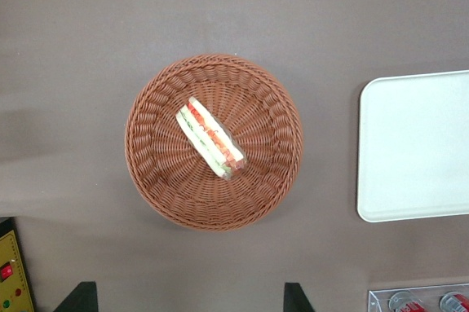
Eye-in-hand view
1. Check whether the width of the basket at (170,165) is under 60 centimetres. Yes or no?
Yes.
2. Measure how far the basket at (170,165) and the tabletop at (76,83) are from each other. [cm] Tell me briefly.
Looks like 21.6 centimetres.
